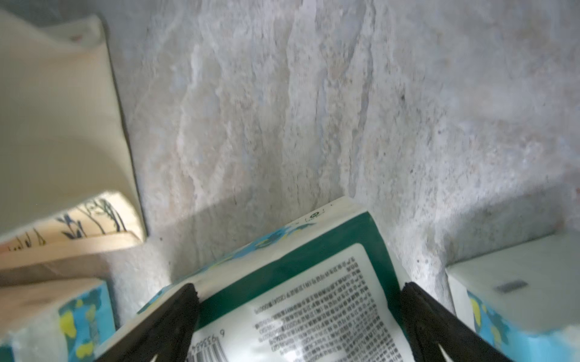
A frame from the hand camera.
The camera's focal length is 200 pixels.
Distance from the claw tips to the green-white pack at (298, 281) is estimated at 0.016 m.
